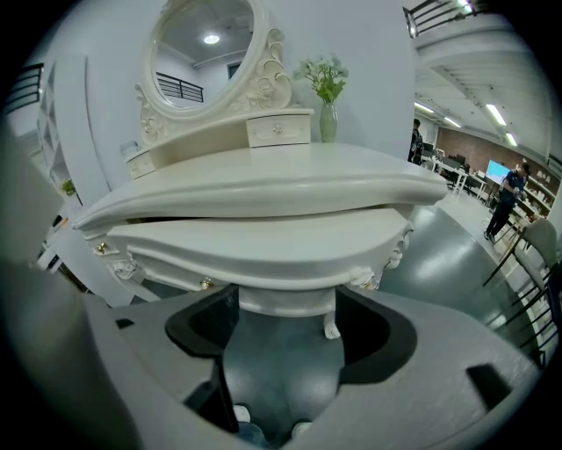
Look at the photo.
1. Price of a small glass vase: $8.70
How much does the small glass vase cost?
The small glass vase costs $8.70.
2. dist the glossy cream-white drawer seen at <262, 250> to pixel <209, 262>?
0.042 m
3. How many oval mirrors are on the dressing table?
There is one oval mirror on the dressing table.
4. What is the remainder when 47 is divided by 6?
The remainder is 5
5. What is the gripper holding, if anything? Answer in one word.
Nothing
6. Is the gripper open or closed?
The gripper is open.
